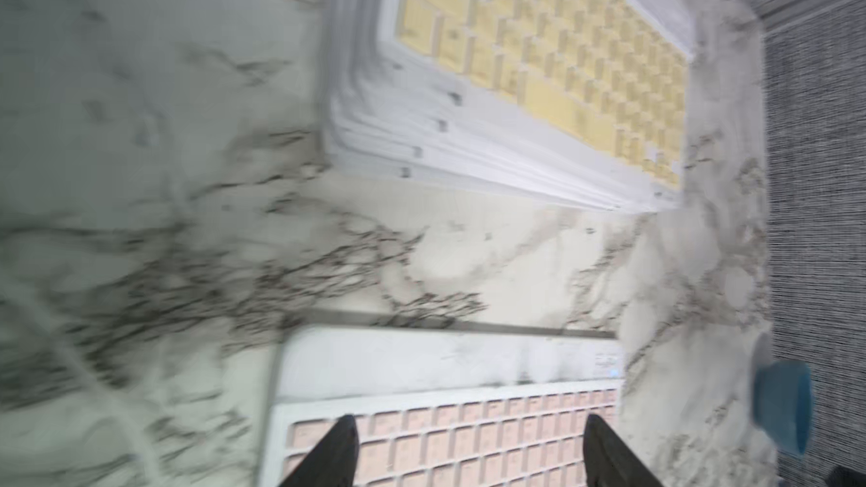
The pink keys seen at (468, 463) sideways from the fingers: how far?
0.4 centimeters right, more or less.
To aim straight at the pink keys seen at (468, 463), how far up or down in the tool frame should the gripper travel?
Nudge it 9.7 centimeters down.
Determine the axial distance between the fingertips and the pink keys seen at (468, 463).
The pink keys seen at (468, 463) are 4.8 centimeters ahead.
